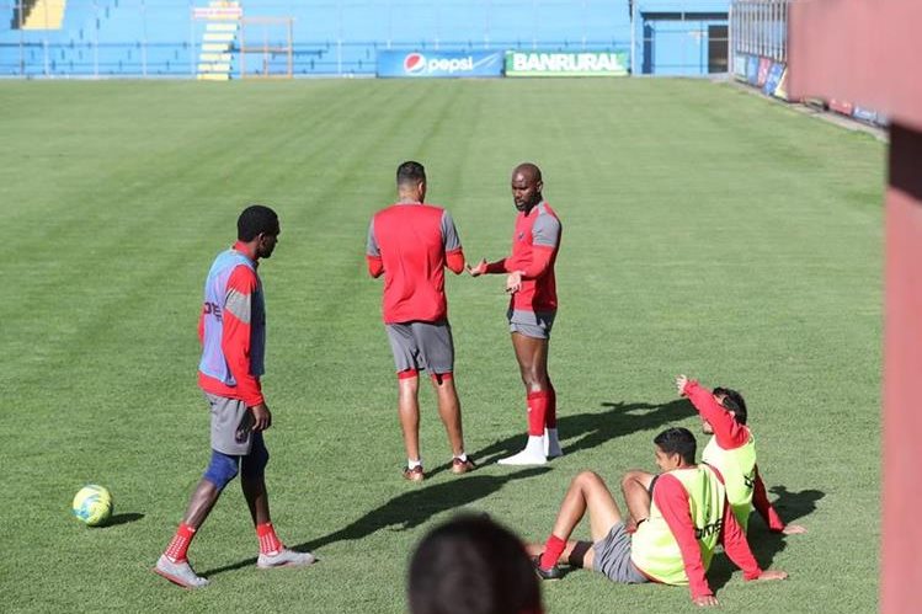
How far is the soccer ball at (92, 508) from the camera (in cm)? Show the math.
Opposite edges: (92, 484), (92, 526)
True size ≈ 25.9 cm
Size in pixels = 526 - 484 = 42 px
Focal length ≈ 3370 px
Distance from the camera = focal length · true size / size in pixels = 3370 · 25.9 / 42 = 2078.2 cm
